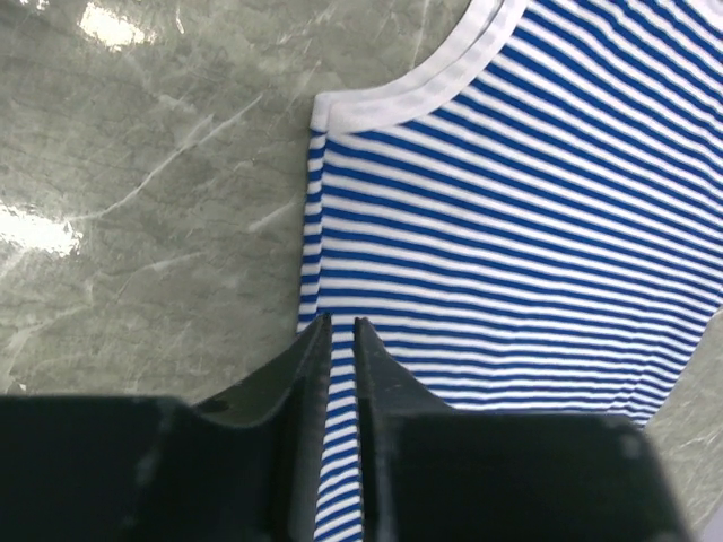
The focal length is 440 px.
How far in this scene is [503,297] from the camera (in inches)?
11.02

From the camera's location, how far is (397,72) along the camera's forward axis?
200 millimetres

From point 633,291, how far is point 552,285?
3.61 inches

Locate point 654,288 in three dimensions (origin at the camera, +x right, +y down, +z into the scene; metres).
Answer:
(0.235, 0.012, 0.348)

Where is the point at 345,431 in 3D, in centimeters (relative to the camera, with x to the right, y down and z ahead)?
(-0.9, 9.3, 25.9)

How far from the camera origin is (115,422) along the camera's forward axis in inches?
1.62

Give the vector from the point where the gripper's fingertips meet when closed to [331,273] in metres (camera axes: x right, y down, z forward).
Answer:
(-0.008, -0.018, 0.074)

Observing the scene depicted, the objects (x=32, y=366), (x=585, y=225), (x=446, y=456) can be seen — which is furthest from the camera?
(x=585, y=225)

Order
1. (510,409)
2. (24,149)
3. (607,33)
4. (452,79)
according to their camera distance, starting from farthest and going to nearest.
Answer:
(510,409) > (607,33) > (452,79) > (24,149)

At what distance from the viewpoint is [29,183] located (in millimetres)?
159

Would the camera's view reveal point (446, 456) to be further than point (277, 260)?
No

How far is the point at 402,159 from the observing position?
0.709 feet

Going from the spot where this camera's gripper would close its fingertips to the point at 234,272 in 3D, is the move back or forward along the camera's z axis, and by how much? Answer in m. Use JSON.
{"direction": "forward", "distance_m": 0.054}

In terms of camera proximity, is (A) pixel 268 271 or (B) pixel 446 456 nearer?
(B) pixel 446 456

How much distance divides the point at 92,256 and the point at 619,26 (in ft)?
0.940

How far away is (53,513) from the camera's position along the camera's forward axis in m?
0.034

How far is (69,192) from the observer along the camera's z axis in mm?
165

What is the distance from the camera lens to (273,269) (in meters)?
0.211

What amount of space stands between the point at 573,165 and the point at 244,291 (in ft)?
0.666

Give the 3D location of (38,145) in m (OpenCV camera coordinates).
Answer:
(-0.115, -0.046, 0.156)

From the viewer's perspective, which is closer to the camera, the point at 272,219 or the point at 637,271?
the point at 272,219

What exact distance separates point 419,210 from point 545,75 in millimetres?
97

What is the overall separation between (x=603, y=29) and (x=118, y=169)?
0.250m

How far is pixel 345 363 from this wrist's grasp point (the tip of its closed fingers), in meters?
0.098

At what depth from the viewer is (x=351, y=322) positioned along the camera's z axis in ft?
0.779

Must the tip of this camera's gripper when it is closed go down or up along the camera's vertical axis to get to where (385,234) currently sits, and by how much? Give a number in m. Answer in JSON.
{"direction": "up", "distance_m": 0.038}

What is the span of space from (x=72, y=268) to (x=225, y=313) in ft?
0.213
